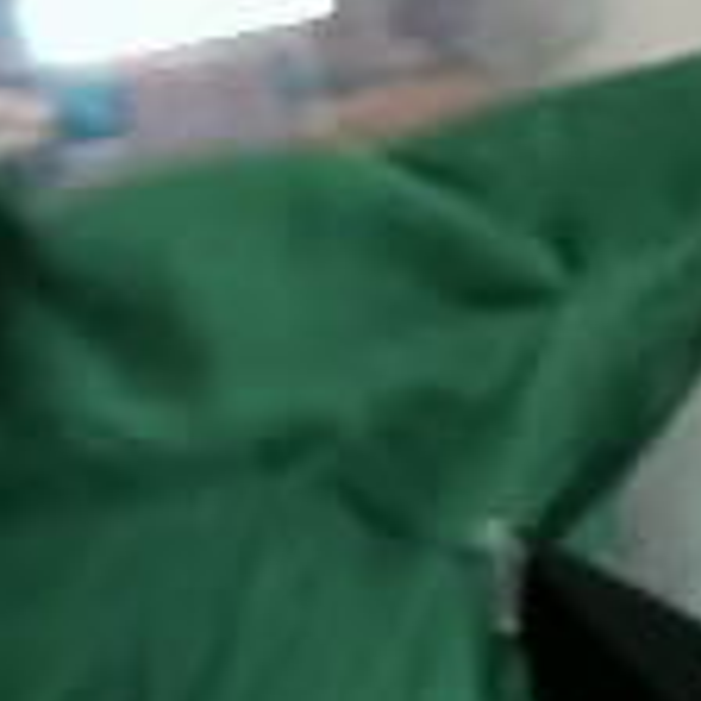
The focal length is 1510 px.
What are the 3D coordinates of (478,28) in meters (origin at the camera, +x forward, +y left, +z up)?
(0.717, -0.060, 0.151)

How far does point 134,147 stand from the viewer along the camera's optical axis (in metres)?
0.506

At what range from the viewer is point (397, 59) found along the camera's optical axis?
653 millimetres

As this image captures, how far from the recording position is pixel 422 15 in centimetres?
67.6

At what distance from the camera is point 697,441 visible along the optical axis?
0.911 metres

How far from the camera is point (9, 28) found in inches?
18.33

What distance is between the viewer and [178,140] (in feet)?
1.731

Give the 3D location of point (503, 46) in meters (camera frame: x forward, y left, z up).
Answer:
(0.735, -0.073, 0.146)

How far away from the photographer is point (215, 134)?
0.545 m

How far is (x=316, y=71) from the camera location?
60.2 centimetres

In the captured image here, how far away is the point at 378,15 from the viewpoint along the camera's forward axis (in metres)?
0.645
